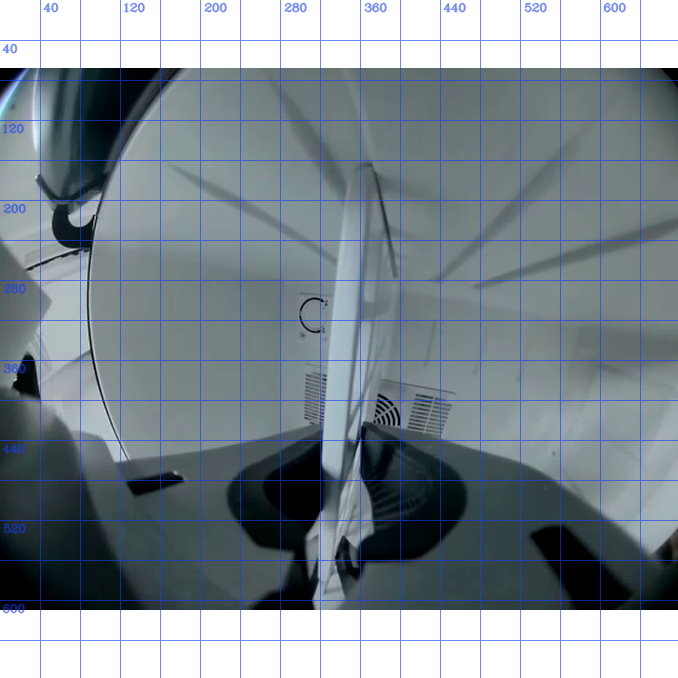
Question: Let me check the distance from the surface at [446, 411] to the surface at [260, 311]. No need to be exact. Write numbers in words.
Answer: Eleven inches.

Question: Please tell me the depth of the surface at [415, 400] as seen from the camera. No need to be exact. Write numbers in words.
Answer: Nine inches.

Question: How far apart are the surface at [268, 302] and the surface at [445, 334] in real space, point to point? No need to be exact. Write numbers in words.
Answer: Nine inches.

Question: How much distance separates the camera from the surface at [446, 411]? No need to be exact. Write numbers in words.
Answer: Eight inches.

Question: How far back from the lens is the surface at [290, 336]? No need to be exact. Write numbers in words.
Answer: Eleven inches.

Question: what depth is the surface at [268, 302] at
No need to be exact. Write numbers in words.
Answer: Ten inches.

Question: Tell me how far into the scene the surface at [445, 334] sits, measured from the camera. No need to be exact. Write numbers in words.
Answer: Eight inches.

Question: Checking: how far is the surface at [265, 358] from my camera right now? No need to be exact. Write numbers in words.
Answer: Ten inches.

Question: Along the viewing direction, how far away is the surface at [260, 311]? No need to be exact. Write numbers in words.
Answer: Nine inches.

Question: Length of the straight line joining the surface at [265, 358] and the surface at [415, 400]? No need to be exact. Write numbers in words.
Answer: Nine inches.

